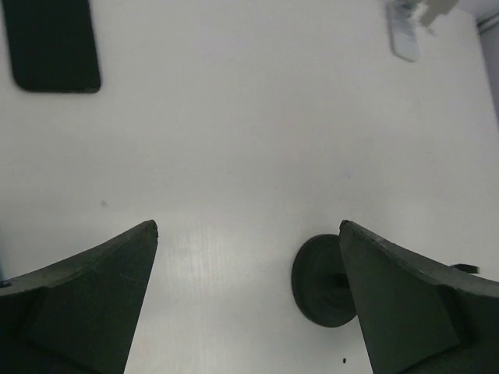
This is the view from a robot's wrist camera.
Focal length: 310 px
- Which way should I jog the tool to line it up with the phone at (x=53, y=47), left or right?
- Left.
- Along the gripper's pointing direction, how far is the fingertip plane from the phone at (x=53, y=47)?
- Approximately 0.198 m.
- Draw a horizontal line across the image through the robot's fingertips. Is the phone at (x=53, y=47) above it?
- Yes.
